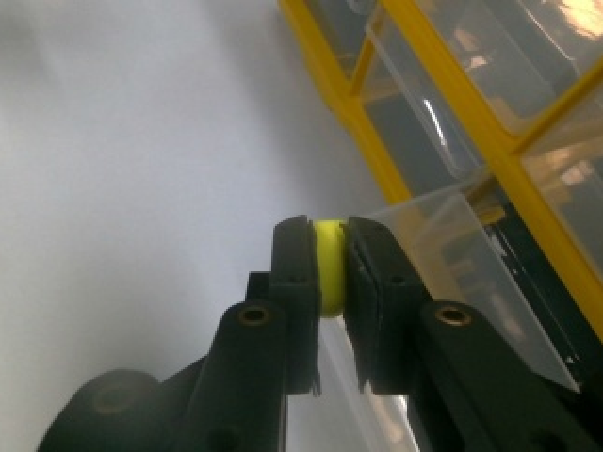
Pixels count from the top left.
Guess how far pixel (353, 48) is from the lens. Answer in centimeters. I'd say 29.2 centimeters.
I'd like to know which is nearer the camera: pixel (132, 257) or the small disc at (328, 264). The small disc at (328, 264), by the look of it.
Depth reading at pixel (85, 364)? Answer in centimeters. Roughly 23.6 centimeters.
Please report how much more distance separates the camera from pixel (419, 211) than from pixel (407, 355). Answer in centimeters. That's about 11.8 centimeters.
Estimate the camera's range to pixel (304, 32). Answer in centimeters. Roughly 33.1 centimeters from the viewpoint.
